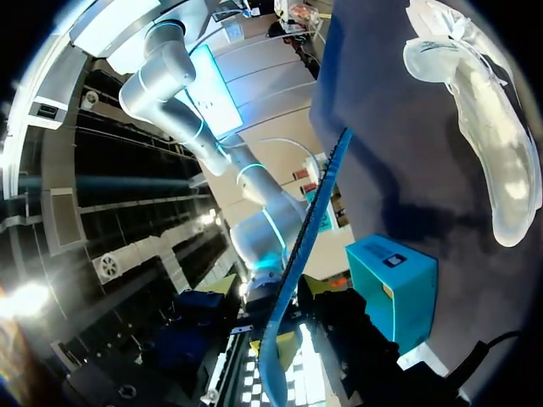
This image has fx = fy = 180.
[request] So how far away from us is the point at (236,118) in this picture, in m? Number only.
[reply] 1.71
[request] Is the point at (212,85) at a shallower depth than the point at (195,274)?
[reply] yes
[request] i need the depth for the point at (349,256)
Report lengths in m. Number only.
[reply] 0.63
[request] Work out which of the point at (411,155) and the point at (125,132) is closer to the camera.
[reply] point at (411,155)
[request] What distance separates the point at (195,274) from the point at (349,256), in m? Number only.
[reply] 6.18
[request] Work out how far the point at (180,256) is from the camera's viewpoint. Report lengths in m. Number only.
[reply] 5.27
